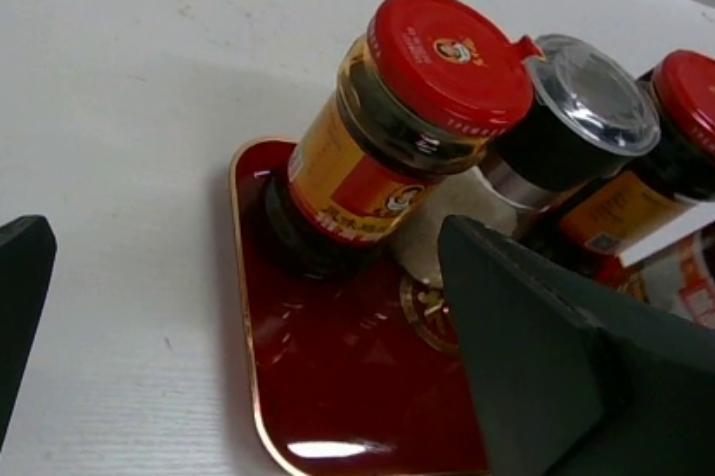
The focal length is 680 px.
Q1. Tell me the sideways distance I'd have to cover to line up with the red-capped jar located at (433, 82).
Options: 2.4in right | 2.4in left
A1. 2.4in right

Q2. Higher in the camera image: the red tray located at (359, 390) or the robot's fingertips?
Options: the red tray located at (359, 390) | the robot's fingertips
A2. the robot's fingertips

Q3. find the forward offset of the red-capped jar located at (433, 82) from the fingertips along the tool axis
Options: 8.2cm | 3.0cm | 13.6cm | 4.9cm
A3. 8.2cm

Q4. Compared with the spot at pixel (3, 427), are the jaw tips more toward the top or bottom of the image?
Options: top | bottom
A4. top

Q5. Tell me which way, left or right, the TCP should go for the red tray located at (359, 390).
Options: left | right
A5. right

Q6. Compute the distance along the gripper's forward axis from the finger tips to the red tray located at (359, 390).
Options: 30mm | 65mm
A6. 30mm

